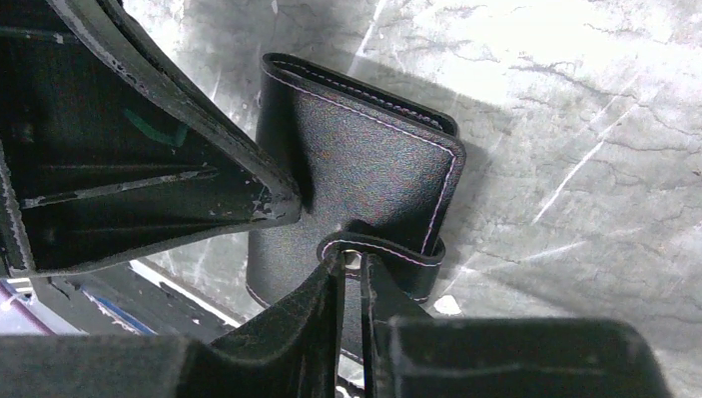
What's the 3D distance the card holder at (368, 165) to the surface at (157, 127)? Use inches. 2.4 inches
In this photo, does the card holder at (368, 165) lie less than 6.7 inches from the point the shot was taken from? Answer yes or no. yes
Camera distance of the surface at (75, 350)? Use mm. 34 millimetres
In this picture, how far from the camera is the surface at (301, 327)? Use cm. 8.3 centimetres
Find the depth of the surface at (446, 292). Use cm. 16.1 centimetres
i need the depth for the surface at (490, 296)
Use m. 0.151 metres
